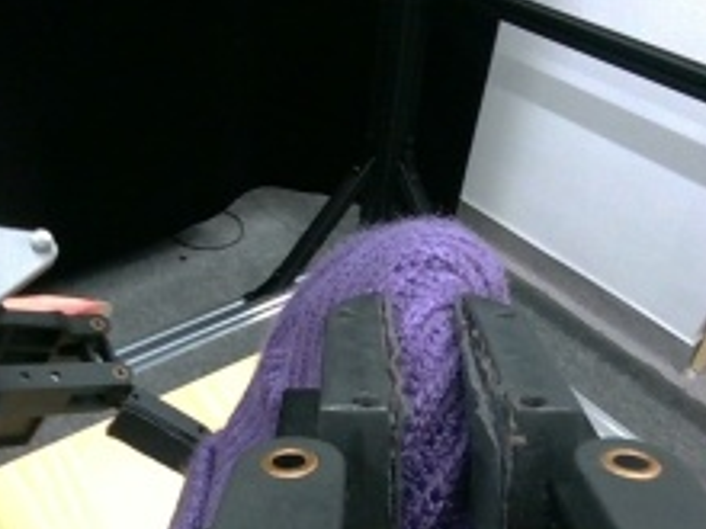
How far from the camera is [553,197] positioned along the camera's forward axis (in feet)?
5.422

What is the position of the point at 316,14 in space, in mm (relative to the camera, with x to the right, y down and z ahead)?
(-82, -560, 1603)

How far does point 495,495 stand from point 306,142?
1761 mm

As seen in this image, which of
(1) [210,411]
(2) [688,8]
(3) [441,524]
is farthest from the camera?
(2) [688,8]

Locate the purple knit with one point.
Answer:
(405,264)

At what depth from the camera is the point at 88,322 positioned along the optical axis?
25.8 cm

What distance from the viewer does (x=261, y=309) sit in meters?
1.615

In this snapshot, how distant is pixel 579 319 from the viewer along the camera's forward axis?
1648mm

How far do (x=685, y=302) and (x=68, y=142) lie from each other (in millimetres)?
1320

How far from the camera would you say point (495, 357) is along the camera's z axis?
8.6cm

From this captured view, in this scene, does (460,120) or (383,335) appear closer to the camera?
(383,335)

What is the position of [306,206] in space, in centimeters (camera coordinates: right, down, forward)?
(-13.4, -16.5, 204.7)

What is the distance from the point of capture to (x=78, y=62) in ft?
4.401

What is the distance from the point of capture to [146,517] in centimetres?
49.8

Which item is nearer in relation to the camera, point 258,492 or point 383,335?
point 258,492

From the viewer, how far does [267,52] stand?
159.5 cm

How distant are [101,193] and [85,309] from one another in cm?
136.0

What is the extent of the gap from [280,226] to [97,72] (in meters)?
0.701
